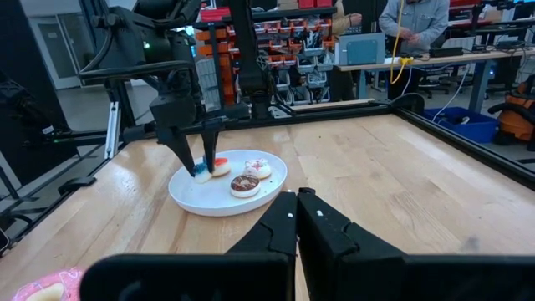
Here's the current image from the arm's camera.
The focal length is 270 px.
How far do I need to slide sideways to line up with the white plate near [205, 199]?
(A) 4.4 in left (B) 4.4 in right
A

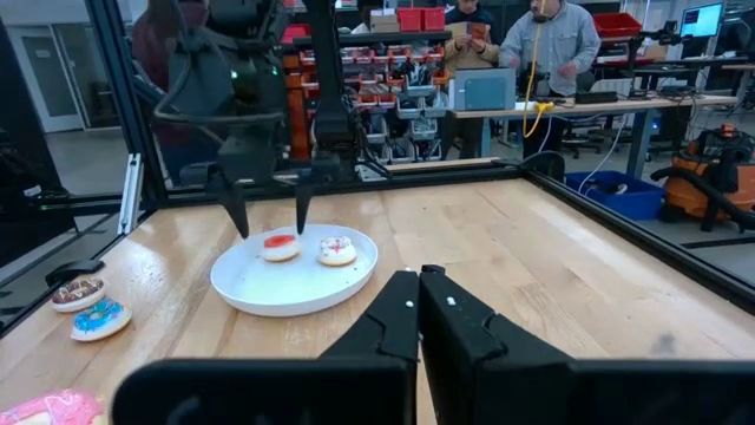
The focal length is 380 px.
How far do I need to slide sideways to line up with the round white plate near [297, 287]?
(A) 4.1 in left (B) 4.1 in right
A

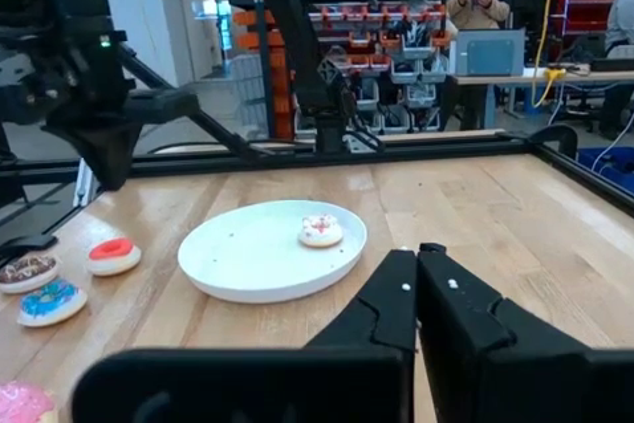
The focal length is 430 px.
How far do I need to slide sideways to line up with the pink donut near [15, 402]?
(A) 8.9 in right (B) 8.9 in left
B

